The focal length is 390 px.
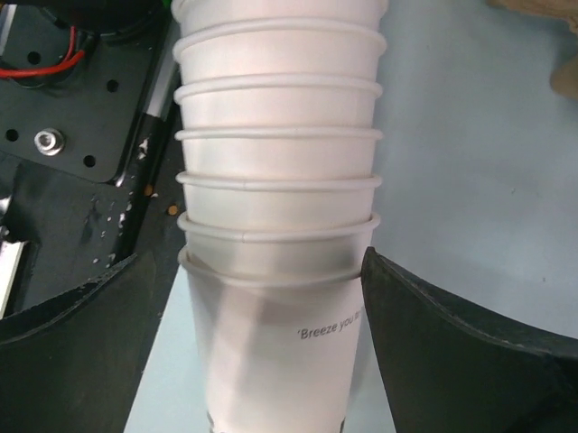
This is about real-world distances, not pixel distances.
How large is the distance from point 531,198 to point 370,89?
157 mm

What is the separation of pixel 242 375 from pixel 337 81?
0.384 ft

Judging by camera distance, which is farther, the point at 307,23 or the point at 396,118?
the point at 396,118

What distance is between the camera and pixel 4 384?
0.191ft

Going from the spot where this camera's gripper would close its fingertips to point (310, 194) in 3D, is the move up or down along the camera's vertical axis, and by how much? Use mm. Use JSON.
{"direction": "up", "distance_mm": 25}

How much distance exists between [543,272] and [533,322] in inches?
1.27

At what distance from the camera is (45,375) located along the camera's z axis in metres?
0.070

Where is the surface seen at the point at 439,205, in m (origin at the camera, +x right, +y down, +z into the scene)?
(0.088, -0.007, 0.237)

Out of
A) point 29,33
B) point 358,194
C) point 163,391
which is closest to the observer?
point 358,194

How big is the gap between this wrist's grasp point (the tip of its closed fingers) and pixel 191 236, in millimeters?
28

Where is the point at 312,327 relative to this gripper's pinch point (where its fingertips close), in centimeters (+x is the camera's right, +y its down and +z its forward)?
(2.2, 2.6, 0.3)

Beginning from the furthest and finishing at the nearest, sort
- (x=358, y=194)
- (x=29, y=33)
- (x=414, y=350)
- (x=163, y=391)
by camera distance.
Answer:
(x=163, y=391) > (x=29, y=33) > (x=358, y=194) > (x=414, y=350)

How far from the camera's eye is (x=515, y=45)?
233 mm

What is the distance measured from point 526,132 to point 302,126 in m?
0.173

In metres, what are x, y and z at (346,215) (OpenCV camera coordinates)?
(0.021, -0.001, 0.147)

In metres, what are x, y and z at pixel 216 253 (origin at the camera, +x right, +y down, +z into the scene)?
(-0.028, 0.014, 0.146)

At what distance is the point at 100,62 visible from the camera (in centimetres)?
19.1

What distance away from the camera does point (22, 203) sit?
7.77 inches

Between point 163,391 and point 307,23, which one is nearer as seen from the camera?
point 307,23

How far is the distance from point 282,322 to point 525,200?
182mm

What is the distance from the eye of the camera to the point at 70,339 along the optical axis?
80mm

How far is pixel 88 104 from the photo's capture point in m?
0.192

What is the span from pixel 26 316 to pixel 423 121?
0.215 meters

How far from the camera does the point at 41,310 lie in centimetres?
8.5

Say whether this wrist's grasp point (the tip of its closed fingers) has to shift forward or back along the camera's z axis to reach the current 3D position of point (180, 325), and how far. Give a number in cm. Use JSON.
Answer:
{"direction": "forward", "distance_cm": 7.4}

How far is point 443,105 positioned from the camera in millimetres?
231
